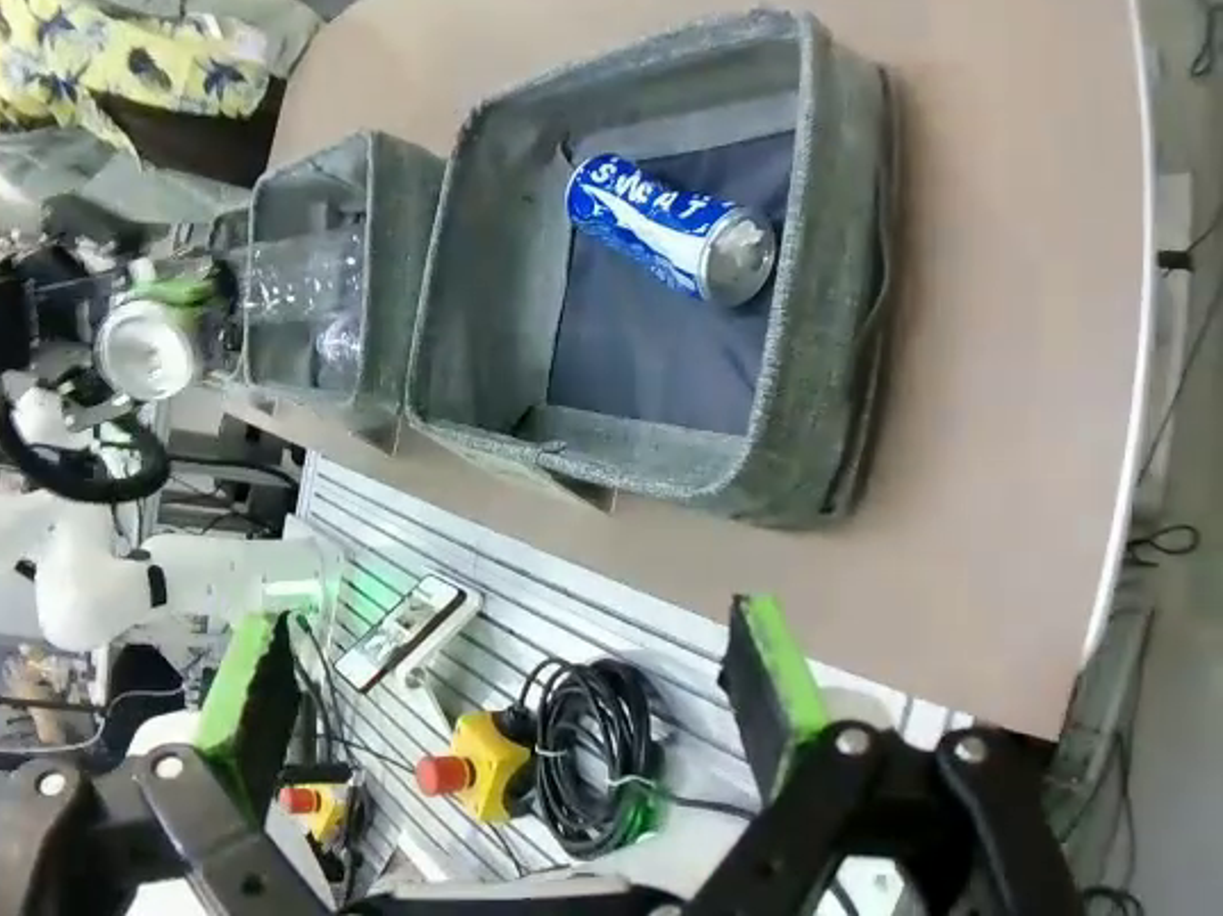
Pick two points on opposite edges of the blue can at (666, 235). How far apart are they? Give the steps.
Physical span ≈ 4.5 cm
Opposite edges: (652, 272), (684, 192)
Span in the image = √((684 - 652)² + (272 - 192)²) = 86 px
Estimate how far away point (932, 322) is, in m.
0.325
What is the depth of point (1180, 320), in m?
0.788
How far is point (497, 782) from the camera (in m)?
0.659
